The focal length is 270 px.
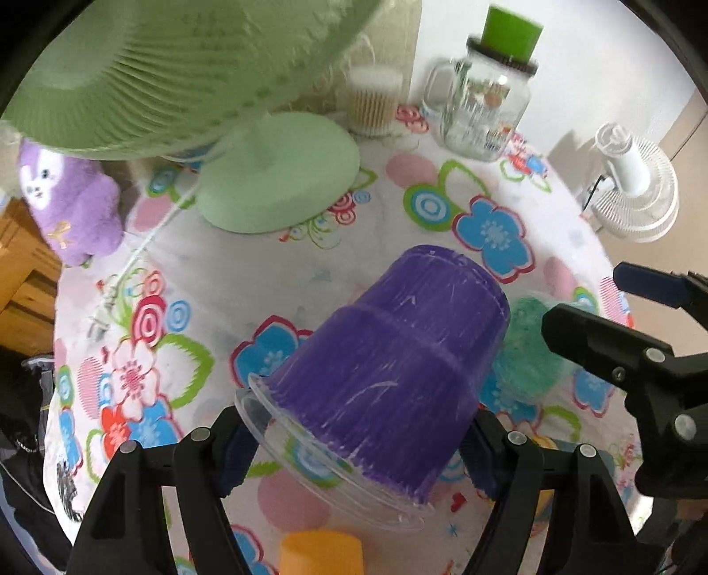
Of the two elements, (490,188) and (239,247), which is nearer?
(239,247)

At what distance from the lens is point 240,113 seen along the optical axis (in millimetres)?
102

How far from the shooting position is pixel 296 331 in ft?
0.641

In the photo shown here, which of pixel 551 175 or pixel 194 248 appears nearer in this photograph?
pixel 194 248

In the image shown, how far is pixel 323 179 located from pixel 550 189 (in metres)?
0.278

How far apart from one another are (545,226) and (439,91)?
0.650 ft

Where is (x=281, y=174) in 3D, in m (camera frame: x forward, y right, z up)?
(0.218, -0.067, 0.120)

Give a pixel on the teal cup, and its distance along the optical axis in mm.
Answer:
(526, 350), 162 mm

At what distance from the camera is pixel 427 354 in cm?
6.9

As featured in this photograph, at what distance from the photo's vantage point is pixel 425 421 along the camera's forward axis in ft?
0.208

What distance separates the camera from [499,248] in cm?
22.2

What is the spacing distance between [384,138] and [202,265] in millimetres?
235

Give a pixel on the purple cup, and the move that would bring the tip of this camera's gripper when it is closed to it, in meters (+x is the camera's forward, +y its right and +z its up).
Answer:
(389, 381), offset (-0.066, 0.008, 0.017)

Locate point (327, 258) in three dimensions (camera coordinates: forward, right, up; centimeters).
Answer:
(21.4, -2.3, 4.0)

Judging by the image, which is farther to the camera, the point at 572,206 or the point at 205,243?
the point at 572,206

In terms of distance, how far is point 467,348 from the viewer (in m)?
0.074

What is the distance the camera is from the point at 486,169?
0.840 ft

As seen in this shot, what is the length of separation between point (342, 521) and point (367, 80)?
38.5cm

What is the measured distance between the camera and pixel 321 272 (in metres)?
0.210
